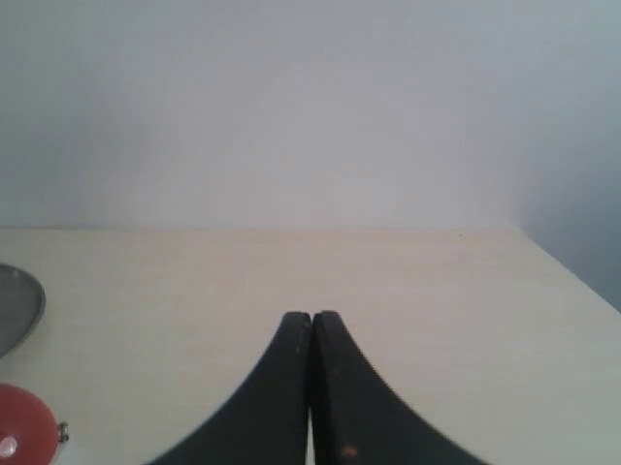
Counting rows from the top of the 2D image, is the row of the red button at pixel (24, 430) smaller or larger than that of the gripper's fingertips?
Larger.
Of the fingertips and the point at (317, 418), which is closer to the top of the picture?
The fingertips.
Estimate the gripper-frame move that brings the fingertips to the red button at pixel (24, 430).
Left 11.2 centimetres, down 7.2 centimetres and forward 4.7 centimetres.
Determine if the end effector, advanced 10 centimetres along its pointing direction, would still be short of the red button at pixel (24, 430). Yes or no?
No.
